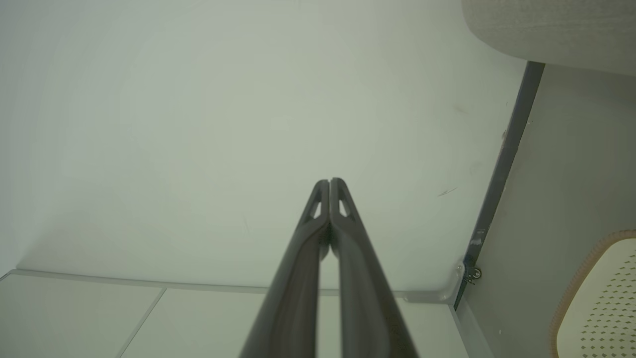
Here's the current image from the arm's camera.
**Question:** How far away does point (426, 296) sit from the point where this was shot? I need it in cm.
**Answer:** approx. 102 cm

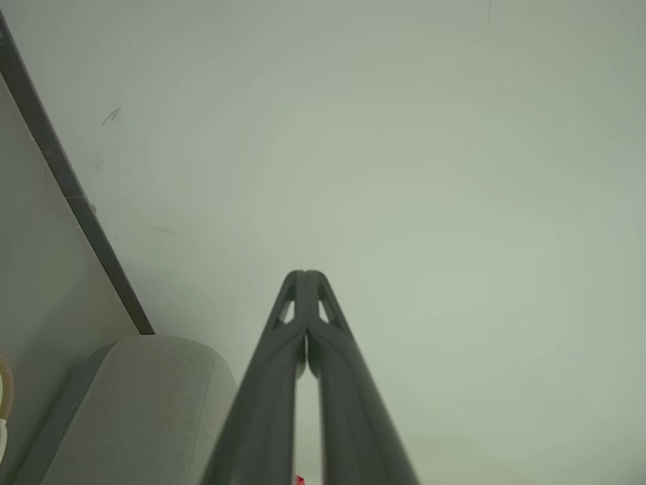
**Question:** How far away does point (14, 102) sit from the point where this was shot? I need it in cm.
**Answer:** approx. 58 cm

